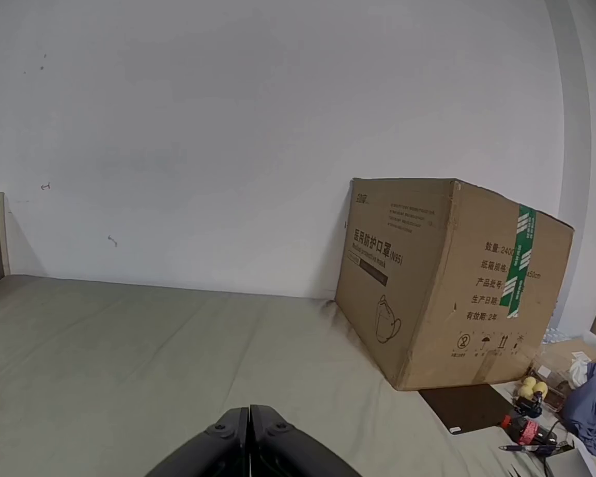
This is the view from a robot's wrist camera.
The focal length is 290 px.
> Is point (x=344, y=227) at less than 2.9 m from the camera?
Yes
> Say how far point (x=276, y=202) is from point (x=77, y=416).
0.931 m
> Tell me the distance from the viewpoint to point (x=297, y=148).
1.089 m
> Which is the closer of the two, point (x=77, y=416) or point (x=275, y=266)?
Point (x=77, y=416)
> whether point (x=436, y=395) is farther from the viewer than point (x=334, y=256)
No
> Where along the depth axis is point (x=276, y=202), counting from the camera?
1.109 m
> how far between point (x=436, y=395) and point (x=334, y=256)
0.682 m
